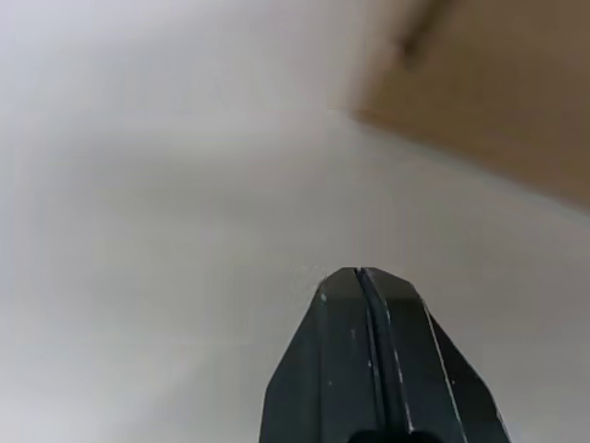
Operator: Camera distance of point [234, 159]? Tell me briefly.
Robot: 110 mm.
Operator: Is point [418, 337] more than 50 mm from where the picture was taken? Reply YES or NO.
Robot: YES
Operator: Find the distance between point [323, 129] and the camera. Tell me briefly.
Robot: 113 mm.
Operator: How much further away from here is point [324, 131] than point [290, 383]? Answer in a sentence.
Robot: The gap is 48 mm.
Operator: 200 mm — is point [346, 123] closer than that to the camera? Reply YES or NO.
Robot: YES
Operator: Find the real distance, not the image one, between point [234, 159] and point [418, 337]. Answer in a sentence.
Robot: It's about 61 mm.
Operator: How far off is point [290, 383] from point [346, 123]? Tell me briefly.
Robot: Approximately 67 mm.
